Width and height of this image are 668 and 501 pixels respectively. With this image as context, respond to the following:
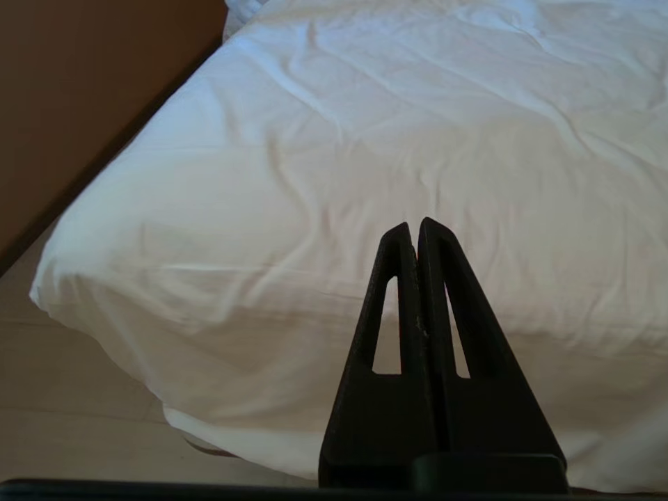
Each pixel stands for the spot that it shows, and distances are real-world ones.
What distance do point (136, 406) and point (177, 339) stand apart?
588 millimetres

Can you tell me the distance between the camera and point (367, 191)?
1.450 feet

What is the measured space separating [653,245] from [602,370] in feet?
0.38

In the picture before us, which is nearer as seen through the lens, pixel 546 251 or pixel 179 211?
pixel 546 251

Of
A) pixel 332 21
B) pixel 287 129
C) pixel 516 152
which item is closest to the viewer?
pixel 516 152

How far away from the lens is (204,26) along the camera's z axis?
88.25 inches

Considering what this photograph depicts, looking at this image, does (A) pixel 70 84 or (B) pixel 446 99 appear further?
(A) pixel 70 84

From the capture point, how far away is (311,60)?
0.68 metres

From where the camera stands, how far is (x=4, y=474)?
890 millimetres

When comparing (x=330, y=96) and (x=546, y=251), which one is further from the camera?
(x=330, y=96)

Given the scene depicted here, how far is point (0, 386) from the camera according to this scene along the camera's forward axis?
102.7 cm

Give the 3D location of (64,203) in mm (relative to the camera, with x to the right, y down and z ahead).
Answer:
(-829, -145, 1470)

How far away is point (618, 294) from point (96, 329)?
0.51 metres

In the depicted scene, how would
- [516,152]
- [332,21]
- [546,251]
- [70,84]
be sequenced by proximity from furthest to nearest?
[70,84] → [332,21] → [516,152] → [546,251]

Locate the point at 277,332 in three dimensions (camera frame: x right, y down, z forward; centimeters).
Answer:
(-5.2, 7.7, 43.1)

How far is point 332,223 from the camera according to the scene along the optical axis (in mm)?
421

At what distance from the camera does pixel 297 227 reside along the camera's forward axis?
424mm

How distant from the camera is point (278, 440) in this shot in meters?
0.52

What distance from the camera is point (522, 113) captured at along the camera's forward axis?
1.725 ft

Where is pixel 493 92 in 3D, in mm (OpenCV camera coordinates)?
(208, -206, 571)

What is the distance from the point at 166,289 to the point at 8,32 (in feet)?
4.06

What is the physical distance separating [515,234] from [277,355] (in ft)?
0.83

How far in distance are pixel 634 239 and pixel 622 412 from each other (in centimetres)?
16.7
